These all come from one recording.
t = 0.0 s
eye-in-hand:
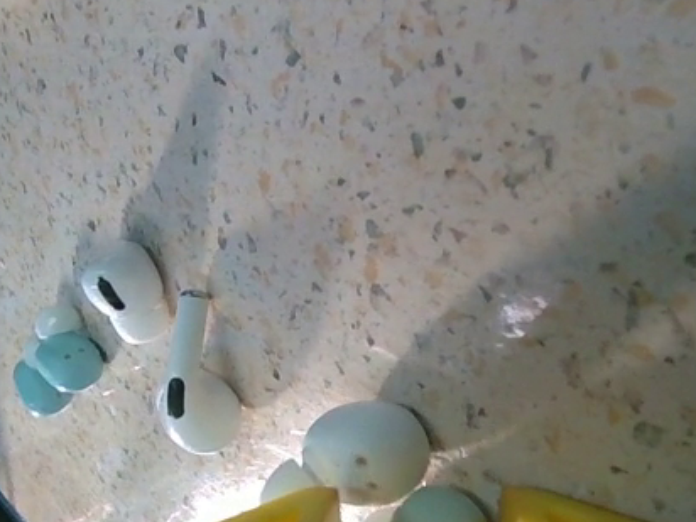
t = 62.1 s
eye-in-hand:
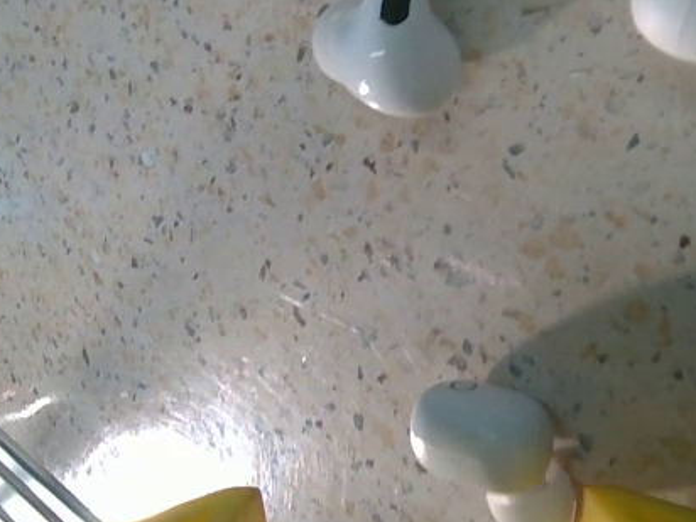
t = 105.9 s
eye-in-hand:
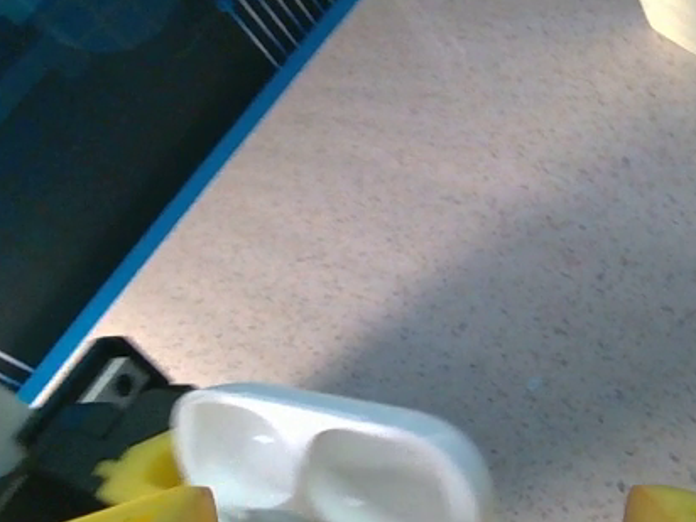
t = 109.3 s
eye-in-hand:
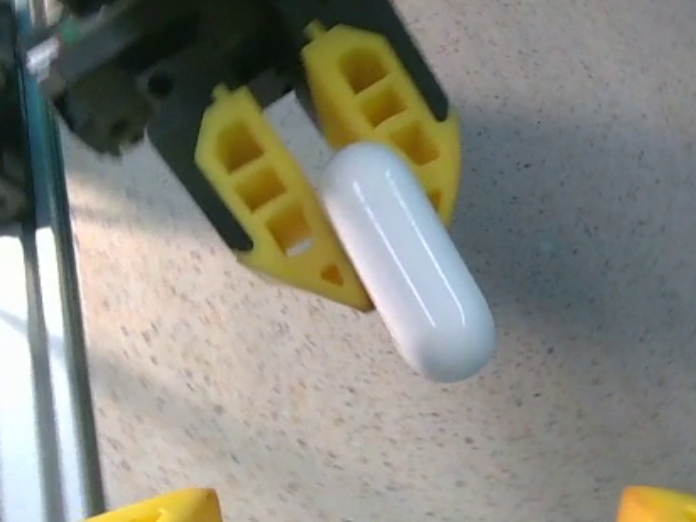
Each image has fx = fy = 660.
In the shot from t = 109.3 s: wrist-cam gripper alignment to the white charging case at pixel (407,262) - Left by 0.2 centimetres, up by 1.1 centimetres
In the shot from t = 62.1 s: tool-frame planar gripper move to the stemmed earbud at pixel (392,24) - Left by 0.3 centimetres, up by 6.4 centimetres
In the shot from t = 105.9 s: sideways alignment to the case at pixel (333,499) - Left by 1.2 centimetres
